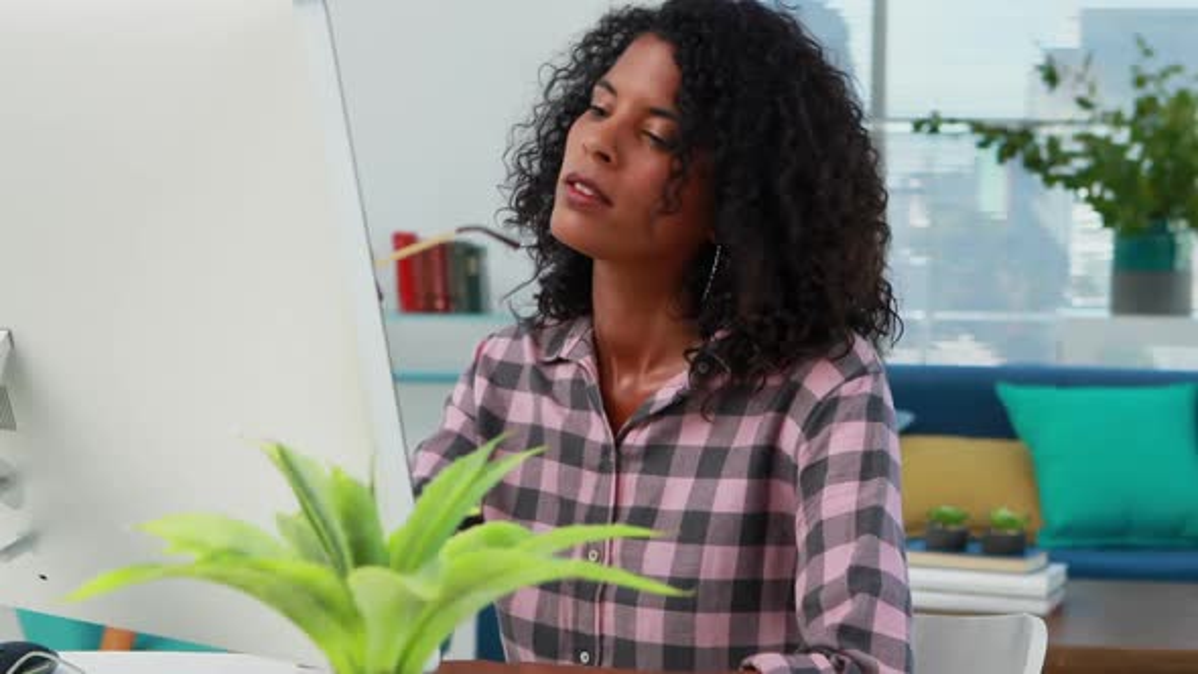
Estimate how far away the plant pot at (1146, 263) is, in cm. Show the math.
Opposite edges: (1157, 222), (1157, 315)
True size ~ 23.2 cm
Apparent size = 315 - 222 = 93 px
Focal length ~ 1800 px
Depth = focal length * true size / apparent size = 1800 * 23.2 / 93 = 449.0 cm
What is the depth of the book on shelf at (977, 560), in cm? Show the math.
Opposite edges: (907, 553), (1049, 562)
True size ~ 24.4 cm
Apparent size = sqrt((1049 - 907)**2 + (562 - 553)**2) = 142 px
Depth = focal length * true size / apparent size = 1800 * 24.4 / 142 = 309.3 cm
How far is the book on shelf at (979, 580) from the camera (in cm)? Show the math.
Opposite edges: (910, 584), (1066, 579)
True size ~ 26.4 cm
Apparent size = sqrt((1066 - 910)**2 + (584 - 579)**2) = 156 px
Depth = focal length * true size / apparent size = 1800 * 26.4 / 156 = 304.6 cm
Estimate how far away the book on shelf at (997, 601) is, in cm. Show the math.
Opposite edges: (912, 605), (1061, 602)
True size ~ 25.2 cm
Apparent size = sqrt((1061 - 912)**2 + (605 - 602)**2) = 149 px
Depth = focal length * true size / apparent size = 1800 * 25.2 / 149 = 304.4 cm
